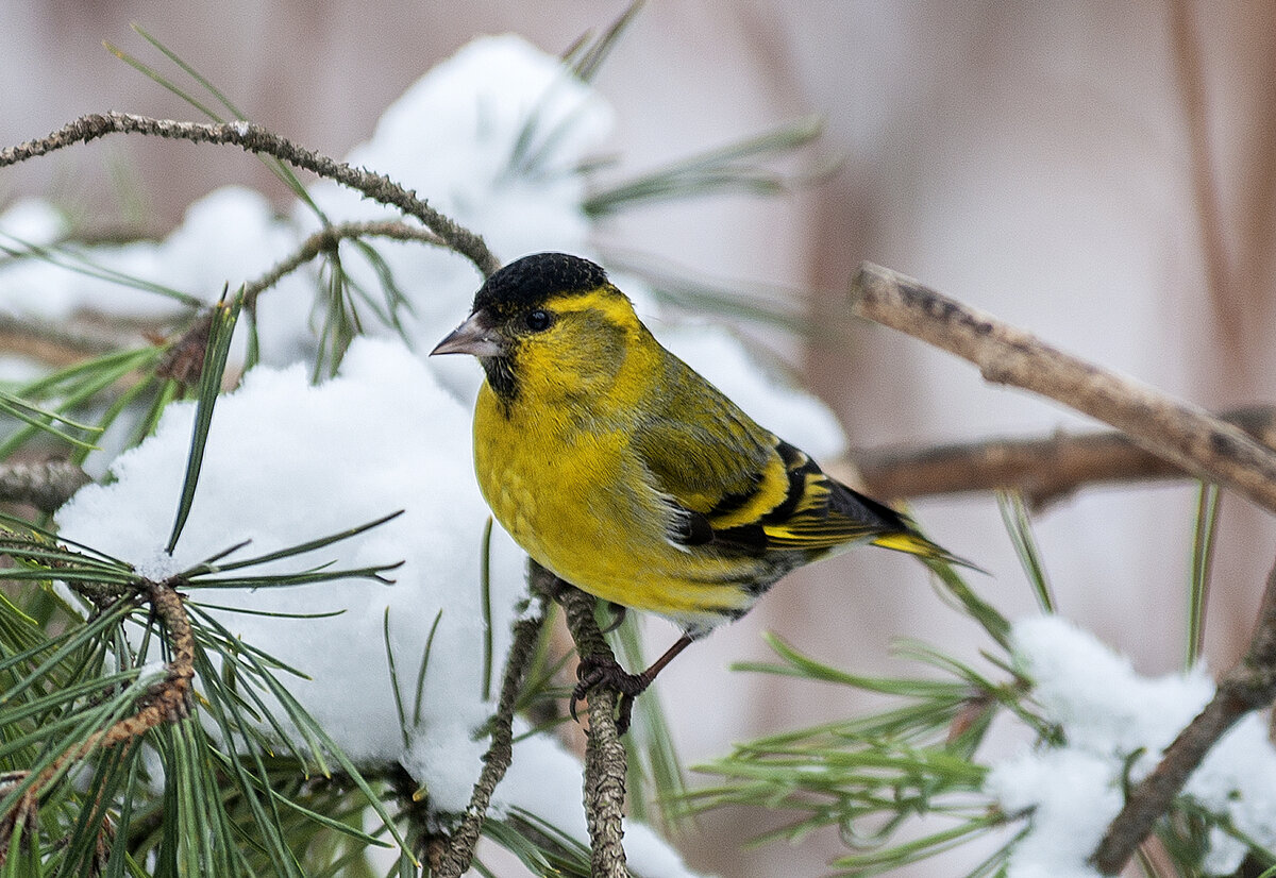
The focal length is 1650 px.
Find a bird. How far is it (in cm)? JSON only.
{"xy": [642, 463], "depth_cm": 31.1}
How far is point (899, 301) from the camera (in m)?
0.290
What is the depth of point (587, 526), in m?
0.291
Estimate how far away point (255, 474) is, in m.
0.238
